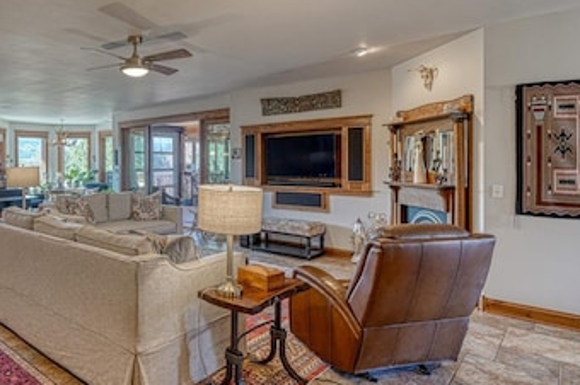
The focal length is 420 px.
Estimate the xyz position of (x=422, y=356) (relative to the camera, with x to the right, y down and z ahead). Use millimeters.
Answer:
(798, 1071, 3164)

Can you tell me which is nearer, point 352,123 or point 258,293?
point 258,293

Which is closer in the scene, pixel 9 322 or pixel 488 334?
pixel 9 322

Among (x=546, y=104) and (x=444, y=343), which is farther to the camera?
(x=546, y=104)

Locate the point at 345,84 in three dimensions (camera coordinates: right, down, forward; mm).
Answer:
(720, -1630, 6495)

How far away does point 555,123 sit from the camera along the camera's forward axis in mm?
4297

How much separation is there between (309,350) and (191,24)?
2861mm

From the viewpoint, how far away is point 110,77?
18.5ft

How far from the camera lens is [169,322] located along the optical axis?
2.46 m

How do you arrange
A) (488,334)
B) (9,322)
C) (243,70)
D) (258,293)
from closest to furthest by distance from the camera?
(258,293)
(9,322)
(488,334)
(243,70)

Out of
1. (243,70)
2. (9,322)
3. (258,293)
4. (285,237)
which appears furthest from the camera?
(285,237)

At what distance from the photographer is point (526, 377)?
3.39 meters

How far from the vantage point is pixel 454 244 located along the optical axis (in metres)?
2.87

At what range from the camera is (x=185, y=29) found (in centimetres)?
370

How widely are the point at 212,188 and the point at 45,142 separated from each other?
1146cm

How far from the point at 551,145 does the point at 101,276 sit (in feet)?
13.0

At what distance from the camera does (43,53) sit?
4.16 meters

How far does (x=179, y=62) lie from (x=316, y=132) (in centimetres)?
261

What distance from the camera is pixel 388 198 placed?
6367 millimetres

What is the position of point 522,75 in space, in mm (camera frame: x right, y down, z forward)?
(2001, -1089, 4365)

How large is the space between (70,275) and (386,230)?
6.69 ft

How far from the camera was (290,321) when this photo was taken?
3364 millimetres

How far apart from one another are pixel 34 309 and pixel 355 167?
4795 mm
